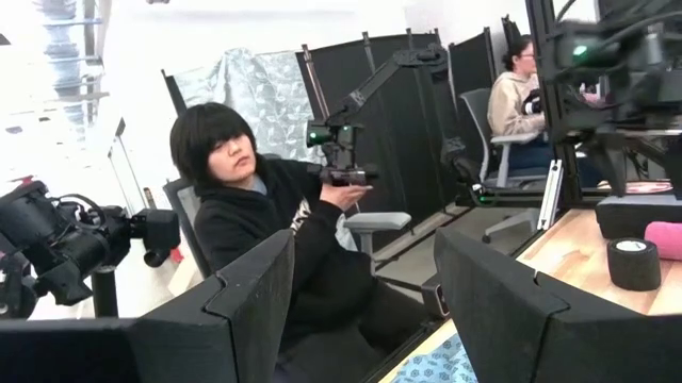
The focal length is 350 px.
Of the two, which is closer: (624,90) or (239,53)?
(624,90)

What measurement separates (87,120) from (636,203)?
4.825 m

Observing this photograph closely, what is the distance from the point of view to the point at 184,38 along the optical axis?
9.152 ft

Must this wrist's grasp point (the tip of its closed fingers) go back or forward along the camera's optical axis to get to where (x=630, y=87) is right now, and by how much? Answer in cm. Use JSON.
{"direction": "forward", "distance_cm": 29.2}

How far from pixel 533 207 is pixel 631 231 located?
26.9 centimetres

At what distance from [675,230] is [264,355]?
1.963 feet

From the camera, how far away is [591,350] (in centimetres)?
4.7

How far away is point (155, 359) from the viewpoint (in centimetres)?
4.1

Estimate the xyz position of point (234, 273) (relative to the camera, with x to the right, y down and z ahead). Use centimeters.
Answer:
(-2.3, 1.8, 7.6)

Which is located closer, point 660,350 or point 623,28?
point 660,350

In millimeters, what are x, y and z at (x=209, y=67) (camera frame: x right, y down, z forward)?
(-870, -830, 2315)

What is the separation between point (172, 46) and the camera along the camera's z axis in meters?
2.762

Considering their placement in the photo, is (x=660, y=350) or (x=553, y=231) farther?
(x=553, y=231)

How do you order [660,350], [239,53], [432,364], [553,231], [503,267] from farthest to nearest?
[239,53] → [553,231] → [432,364] → [503,267] → [660,350]

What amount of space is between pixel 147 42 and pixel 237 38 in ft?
2.269

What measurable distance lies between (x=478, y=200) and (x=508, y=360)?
36.88 inches

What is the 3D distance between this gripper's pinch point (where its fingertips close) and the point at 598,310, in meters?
0.062

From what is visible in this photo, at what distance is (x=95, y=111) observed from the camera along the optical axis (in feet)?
12.977

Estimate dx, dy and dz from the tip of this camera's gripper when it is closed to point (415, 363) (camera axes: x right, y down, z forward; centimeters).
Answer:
(7.6, 17.7, 28.3)

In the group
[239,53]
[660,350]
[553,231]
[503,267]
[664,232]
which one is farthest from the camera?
[239,53]

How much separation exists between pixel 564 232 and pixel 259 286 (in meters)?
0.716

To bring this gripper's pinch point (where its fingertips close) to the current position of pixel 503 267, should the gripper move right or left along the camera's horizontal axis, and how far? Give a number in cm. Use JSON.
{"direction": "right", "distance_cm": 2.5}

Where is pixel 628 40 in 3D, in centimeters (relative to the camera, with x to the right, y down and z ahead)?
(35.0, -18.2, 41.6)

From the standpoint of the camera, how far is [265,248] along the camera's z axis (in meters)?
0.092

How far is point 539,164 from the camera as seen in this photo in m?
1.742

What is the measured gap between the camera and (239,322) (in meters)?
0.065

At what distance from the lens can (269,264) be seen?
0.082 meters
